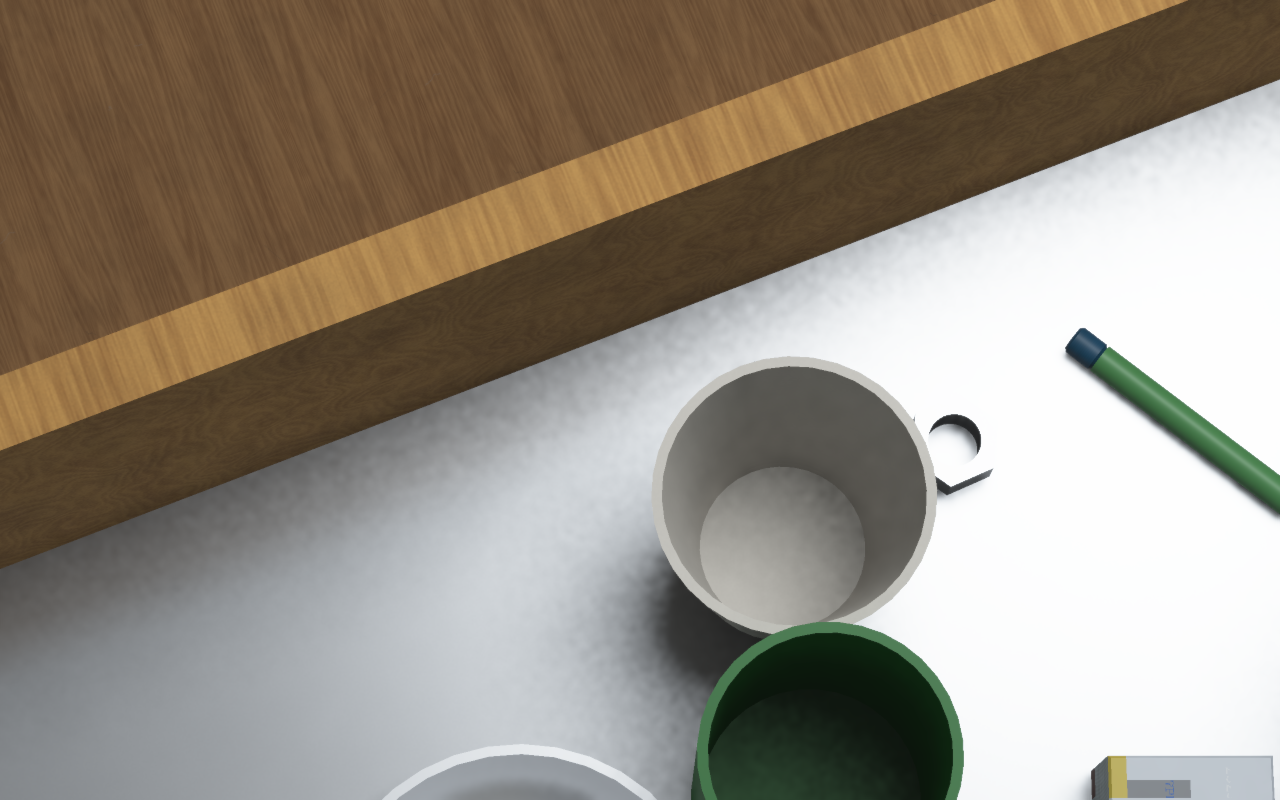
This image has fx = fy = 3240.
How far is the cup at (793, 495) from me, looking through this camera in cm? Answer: 100.8
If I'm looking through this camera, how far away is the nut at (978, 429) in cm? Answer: 100.4
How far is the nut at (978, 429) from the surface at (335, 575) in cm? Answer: 20.5
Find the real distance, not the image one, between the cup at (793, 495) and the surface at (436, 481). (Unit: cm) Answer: 11.2
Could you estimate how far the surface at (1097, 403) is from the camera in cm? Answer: 101.9
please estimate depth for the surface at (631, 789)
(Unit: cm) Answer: 96.6
